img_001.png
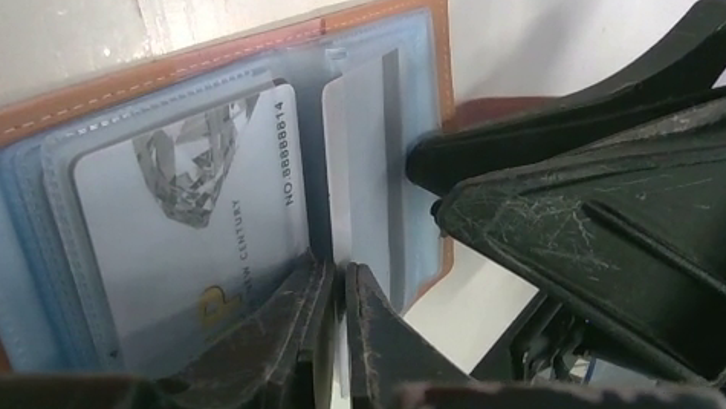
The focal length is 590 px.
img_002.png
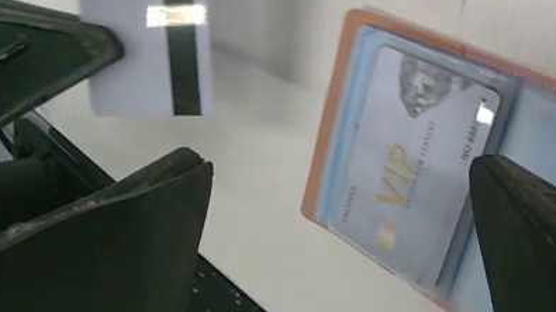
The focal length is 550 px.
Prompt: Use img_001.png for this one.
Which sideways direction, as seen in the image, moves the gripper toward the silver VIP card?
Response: Left

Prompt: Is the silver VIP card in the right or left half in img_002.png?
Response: Right

